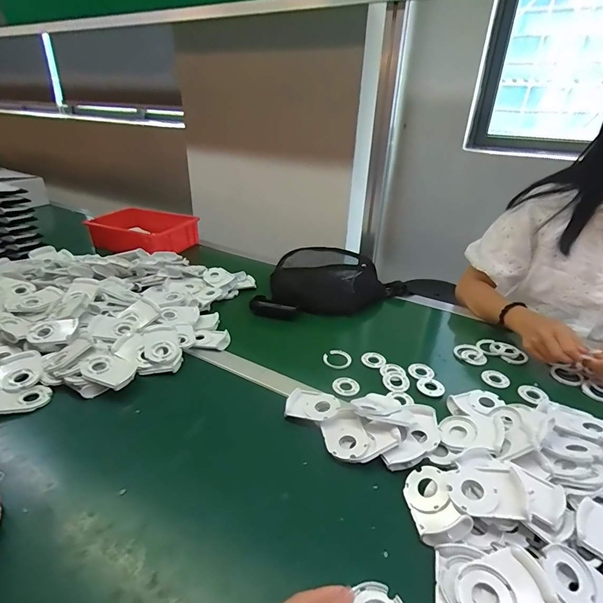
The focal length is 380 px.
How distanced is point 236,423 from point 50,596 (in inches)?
10.28

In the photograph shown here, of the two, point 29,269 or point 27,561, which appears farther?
point 29,269

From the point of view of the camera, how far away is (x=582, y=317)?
84.3 centimetres

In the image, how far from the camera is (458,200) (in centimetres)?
165.9

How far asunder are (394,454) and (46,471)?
44.5cm

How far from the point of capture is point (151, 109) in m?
2.475

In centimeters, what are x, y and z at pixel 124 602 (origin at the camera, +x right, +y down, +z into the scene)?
(-17.0, 28.7, 36.0)

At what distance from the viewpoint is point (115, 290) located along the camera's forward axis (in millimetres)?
826

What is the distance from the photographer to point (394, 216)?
1.829 m

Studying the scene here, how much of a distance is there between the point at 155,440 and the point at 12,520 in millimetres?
166

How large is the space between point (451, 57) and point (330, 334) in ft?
3.571

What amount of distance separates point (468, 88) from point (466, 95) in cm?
2.3

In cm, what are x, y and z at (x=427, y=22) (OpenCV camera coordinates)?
(39.4, -87.5, 118.1)

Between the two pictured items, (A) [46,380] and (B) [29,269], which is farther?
(B) [29,269]

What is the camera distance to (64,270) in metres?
0.877

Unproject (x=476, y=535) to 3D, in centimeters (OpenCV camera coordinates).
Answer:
(19.3, 25.9, 41.6)

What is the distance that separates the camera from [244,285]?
3.199ft

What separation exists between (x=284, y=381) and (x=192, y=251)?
2.538ft

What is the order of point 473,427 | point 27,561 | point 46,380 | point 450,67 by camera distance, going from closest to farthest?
point 27,561
point 473,427
point 46,380
point 450,67

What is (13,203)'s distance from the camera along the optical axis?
104.6 cm

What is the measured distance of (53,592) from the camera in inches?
14.20

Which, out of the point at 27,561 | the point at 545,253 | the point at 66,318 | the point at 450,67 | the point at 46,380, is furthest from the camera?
the point at 450,67

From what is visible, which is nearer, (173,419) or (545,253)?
(173,419)
